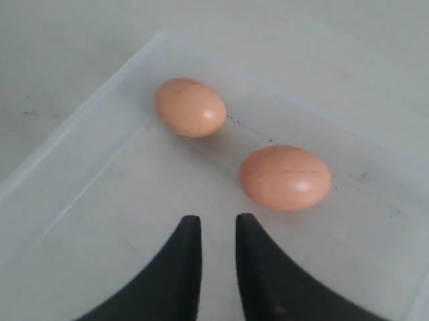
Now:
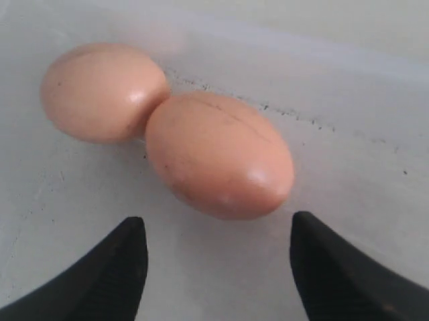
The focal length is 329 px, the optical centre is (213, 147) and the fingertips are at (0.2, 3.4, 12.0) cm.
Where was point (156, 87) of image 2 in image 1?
[222, 118]
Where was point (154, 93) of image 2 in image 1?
[221, 121]
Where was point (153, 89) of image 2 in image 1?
[221, 118]
